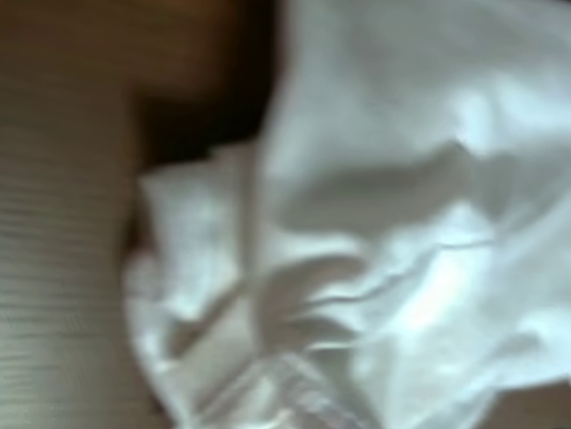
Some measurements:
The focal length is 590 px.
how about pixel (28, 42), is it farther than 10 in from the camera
no
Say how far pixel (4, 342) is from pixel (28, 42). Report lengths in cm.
8.3
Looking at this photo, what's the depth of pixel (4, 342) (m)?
0.162
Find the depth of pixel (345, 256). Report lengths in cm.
16.6
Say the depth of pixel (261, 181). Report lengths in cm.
16.2
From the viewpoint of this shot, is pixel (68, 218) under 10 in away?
yes
